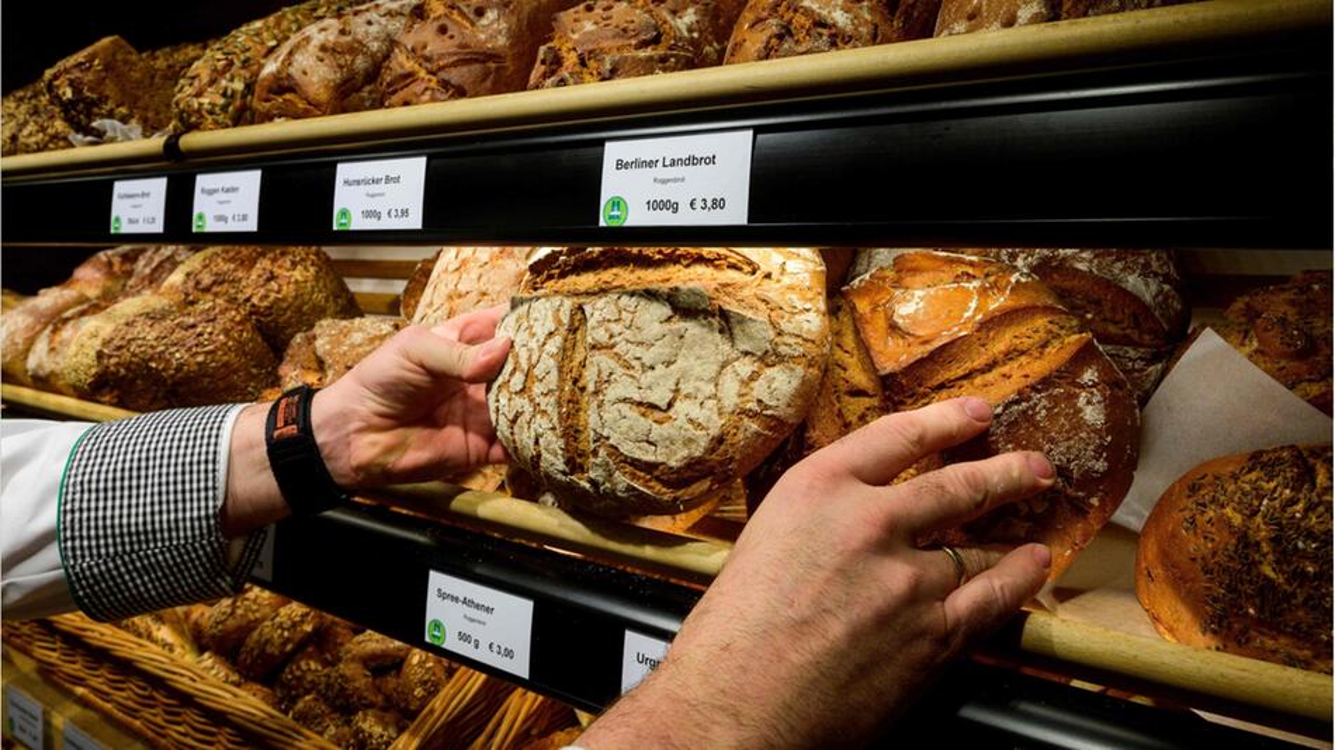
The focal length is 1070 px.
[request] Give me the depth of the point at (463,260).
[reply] 31.7 inches
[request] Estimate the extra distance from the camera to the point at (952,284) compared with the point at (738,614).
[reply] 3.9 inches
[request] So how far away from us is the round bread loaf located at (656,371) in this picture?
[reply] 23.1 inches
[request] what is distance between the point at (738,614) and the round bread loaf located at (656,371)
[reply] 5.7 inches
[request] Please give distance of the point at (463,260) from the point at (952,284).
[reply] 14.7 inches
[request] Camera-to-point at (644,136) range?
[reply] 22.0 inches
